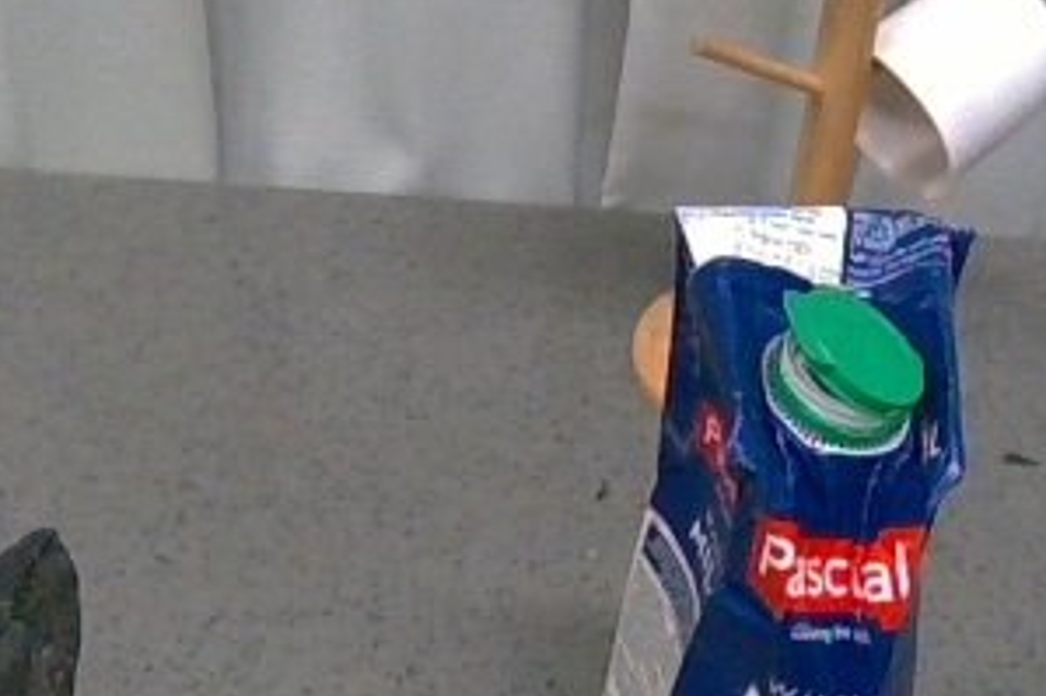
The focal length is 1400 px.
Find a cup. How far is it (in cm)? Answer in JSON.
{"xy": [974, 54], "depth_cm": 51.9}
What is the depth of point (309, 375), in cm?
58.5
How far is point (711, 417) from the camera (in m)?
0.298
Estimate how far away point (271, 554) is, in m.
0.496
